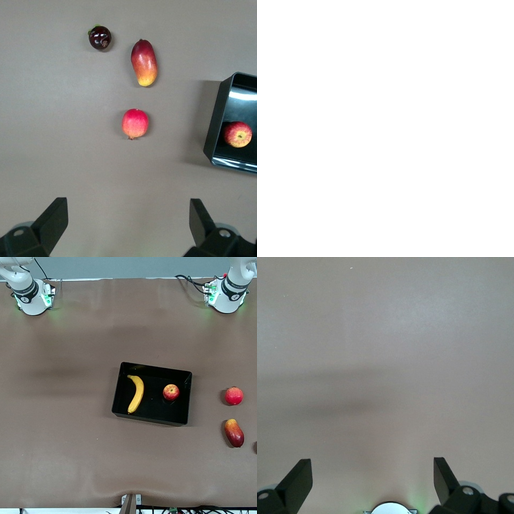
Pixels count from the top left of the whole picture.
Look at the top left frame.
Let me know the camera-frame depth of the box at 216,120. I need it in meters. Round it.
0.55 m
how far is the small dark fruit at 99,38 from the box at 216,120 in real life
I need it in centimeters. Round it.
38 cm
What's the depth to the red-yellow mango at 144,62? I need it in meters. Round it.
0.54 m
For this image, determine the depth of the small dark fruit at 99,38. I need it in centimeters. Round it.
55 cm
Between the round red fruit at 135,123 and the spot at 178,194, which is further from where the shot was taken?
The spot at 178,194
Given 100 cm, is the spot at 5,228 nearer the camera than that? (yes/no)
Yes
